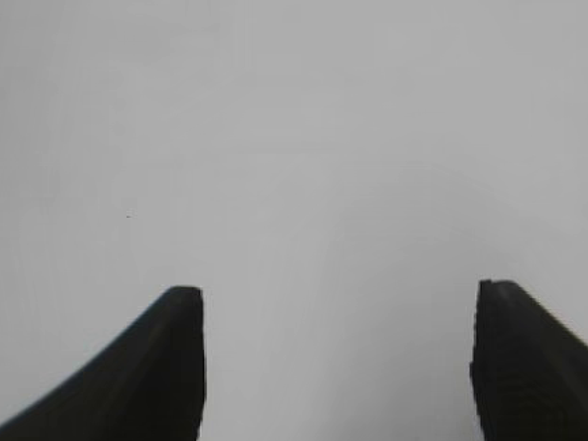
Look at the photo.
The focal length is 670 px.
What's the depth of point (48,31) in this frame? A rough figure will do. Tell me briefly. The distance between the lens and point (48,31) is 52 cm.
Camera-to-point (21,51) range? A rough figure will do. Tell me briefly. In this image, the depth of point (21,51) is roughly 51 cm.
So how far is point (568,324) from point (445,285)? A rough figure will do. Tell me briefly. From point (568,324) to point (445,285) it is 7 cm.
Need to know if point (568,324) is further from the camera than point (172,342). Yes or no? yes
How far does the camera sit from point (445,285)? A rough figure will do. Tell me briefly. The estimated depth of point (445,285) from the camera is 37 cm.
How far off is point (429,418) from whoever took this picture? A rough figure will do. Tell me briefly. The depth of point (429,418) is 34 cm.
